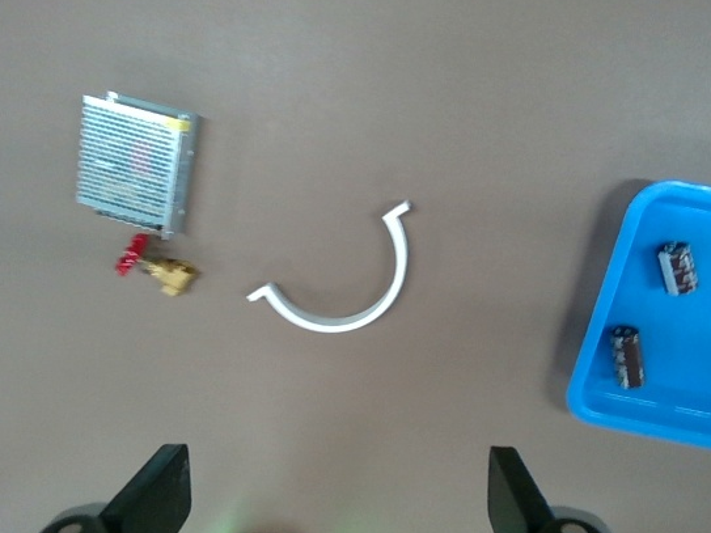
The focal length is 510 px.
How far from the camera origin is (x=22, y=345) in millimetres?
636

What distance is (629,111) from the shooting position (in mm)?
478

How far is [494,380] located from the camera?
1.863ft

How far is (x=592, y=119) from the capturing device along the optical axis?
484 millimetres

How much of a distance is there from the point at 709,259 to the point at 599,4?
0.27 metres

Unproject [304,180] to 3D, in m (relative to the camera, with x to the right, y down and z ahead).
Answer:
(-0.053, -0.090, 0.536)

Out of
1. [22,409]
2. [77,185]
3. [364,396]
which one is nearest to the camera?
[77,185]

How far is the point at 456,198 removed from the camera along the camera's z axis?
1.707 ft

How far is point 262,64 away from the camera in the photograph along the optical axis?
0.51 metres

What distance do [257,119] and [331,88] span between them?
8.3 centimetres

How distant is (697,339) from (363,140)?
0.41 m

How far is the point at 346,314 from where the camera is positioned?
570mm

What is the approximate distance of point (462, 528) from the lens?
62.6 cm

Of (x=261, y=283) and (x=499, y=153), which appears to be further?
(x=261, y=283)

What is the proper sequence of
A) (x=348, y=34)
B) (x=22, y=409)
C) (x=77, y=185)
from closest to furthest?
1. (x=348, y=34)
2. (x=77, y=185)
3. (x=22, y=409)

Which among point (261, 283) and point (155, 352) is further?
point (155, 352)

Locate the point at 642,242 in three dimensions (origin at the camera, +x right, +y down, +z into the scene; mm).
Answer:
(292, -24, 505)

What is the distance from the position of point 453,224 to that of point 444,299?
0.271 ft

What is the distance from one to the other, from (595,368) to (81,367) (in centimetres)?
61.2

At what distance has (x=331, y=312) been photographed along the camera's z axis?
57.1 centimetres

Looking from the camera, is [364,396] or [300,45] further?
[364,396]

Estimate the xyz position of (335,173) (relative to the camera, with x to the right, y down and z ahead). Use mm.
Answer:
(-20, -96, 529)

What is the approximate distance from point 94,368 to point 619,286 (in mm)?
619
